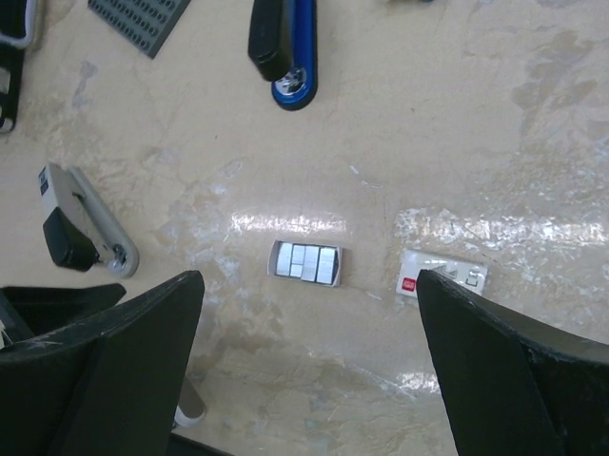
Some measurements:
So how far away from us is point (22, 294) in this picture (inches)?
~9.6 inches
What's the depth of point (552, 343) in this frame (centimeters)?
~7.5 centimeters
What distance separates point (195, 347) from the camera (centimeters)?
~33.3 centimeters
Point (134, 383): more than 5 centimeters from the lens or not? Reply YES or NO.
YES
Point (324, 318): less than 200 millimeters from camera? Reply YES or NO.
NO
